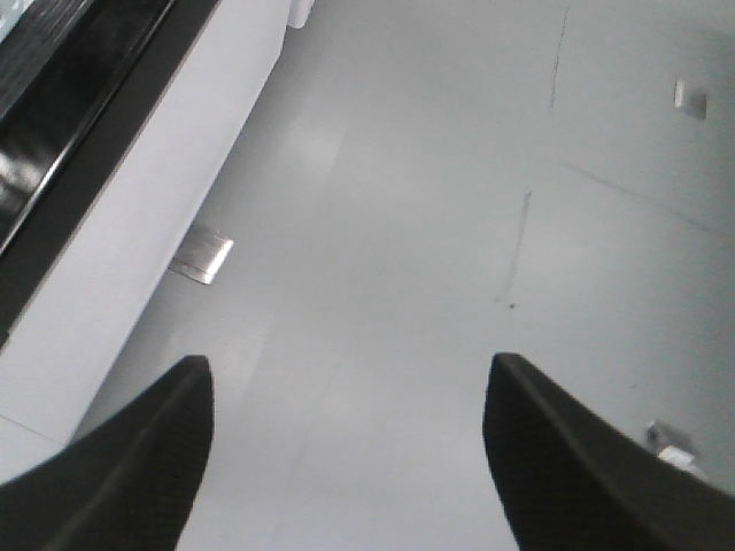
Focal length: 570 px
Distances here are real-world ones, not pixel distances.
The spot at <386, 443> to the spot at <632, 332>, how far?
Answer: 28.0 inches
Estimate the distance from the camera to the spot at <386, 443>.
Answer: 45.8 inches
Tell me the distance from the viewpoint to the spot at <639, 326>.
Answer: 56.8 inches
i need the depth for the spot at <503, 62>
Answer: 65.4 inches
